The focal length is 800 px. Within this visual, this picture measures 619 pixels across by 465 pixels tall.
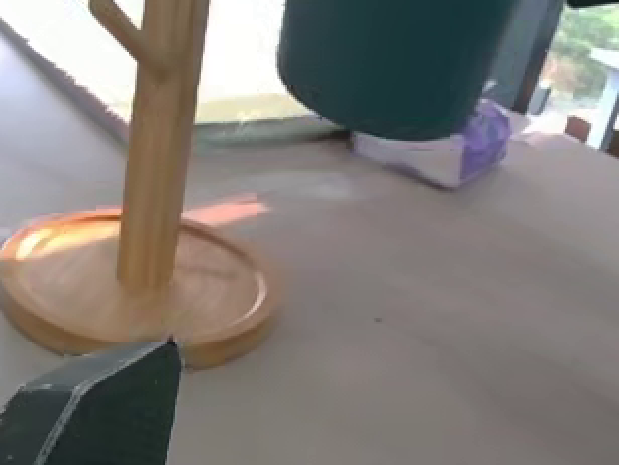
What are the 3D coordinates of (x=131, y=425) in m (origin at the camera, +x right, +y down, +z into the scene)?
(-0.019, 0.020, 0.084)

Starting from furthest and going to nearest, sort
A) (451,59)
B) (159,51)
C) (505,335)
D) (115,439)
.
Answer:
(505,335) → (159,51) → (451,59) → (115,439)

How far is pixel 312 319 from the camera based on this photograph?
15.32 inches

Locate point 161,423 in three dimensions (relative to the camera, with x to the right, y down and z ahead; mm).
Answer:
(-17, 23, 94)

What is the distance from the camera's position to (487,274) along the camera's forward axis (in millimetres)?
478

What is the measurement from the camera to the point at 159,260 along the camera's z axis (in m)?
0.368

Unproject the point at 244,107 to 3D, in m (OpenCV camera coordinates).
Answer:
(-0.047, -0.091, 0.606)

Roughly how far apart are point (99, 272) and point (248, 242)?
0.100 m

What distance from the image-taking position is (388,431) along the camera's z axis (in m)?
0.318

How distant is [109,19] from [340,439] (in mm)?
184

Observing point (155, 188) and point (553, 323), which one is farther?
point (553, 323)

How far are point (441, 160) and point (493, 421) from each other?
0.974 ft

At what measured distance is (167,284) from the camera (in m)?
0.374

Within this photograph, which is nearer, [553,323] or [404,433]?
[404,433]

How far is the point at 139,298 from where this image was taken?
1.174 ft

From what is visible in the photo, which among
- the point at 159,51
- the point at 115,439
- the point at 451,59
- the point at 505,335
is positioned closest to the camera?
the point at 115,439

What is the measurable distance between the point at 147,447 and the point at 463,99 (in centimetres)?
22.0

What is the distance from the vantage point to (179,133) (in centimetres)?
34.8

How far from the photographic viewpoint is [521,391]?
36.5cm

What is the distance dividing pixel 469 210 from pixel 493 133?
0.092m

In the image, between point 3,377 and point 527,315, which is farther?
point 527,315

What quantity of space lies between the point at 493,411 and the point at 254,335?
11.3 cm

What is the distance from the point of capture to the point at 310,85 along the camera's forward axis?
0.933 feet
